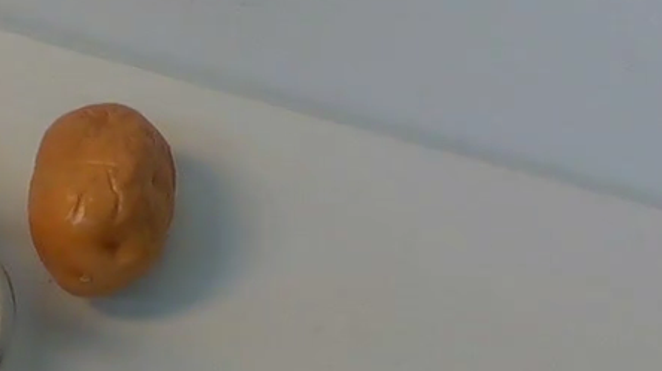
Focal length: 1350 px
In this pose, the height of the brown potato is 6.0 centimetres.
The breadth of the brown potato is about 6.0 centimetres.
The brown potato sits 54.7 centimetres from the camera.
